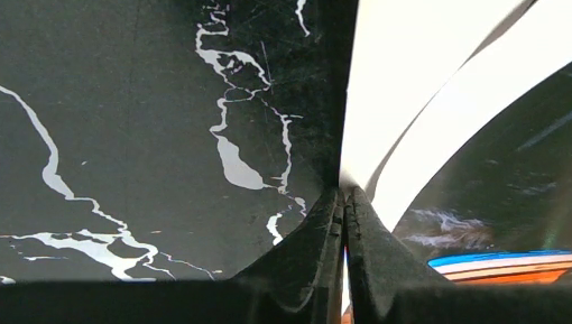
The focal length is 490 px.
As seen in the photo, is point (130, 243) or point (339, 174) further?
point (130, 243)

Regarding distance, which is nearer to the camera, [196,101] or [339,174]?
[196,101]

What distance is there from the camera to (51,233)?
0.149 m

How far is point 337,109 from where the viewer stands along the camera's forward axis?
116 mm

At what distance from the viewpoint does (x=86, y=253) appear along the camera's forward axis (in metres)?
0.161

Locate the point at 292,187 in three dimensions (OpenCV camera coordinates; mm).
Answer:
(2, 7, 143)

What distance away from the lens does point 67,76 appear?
10.1 cm

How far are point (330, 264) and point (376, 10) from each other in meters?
0.049

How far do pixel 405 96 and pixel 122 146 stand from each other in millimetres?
68

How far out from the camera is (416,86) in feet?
0.366

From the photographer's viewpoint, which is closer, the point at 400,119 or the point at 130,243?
the point at 400,119

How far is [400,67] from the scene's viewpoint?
10.6 cm

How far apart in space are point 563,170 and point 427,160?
52 mm

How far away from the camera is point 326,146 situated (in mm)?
128

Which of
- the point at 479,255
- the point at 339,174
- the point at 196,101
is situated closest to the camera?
the point at 196,101

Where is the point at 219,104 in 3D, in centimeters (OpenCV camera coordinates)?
(-1.5, -1.3, 11.1)

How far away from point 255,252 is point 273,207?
31 mm

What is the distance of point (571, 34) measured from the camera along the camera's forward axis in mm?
100

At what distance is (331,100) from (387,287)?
5.3cm

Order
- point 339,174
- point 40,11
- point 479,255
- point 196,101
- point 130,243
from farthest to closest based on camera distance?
point 479,255
point 130,243
point 339,174
point 196,101
point 40,11

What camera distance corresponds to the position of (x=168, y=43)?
9.6 cm

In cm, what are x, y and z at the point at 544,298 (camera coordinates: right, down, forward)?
(1.7, 0.9, 3.1)

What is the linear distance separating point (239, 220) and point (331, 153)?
0.135 ft
